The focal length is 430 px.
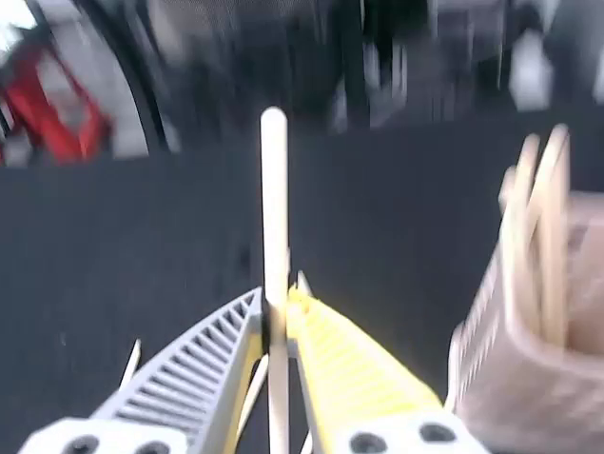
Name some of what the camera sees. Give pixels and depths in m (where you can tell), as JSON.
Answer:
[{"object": "basket", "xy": [530, 381]}, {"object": "pale wooden chopstick", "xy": [274, 199], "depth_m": 0.119}]

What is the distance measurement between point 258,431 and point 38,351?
0.208m

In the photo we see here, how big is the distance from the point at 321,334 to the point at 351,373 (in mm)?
17

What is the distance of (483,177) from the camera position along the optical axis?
434mm

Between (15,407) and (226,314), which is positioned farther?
(15,407)

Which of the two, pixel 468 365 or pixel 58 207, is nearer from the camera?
pixel 468 365

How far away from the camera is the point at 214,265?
0.406 meters

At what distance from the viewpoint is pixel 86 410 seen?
0.340 metres

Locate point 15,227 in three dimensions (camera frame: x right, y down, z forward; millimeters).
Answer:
(-306, 0, 457)

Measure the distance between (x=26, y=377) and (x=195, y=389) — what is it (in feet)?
1.175

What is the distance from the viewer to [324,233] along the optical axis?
415 mm

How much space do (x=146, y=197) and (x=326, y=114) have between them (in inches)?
18.78

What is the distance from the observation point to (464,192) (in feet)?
1.399

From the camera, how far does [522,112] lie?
47.8 centimetres

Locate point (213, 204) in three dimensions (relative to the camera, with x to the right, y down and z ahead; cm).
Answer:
(-9.2, -2.4, 44.9)

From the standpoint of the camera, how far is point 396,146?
47.0cm

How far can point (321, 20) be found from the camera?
730mm

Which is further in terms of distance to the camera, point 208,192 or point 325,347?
point 208,192
